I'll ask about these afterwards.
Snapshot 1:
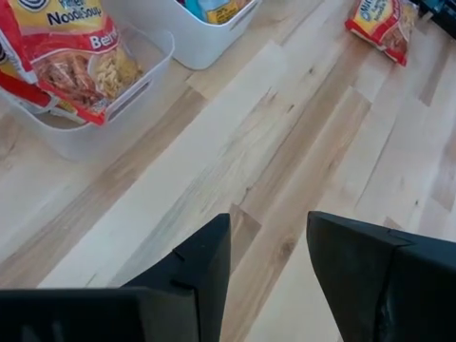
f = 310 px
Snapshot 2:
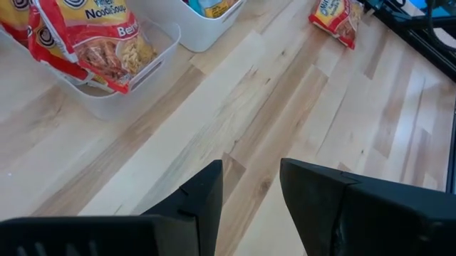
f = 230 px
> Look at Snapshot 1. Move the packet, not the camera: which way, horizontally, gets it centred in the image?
right
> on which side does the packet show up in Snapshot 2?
left
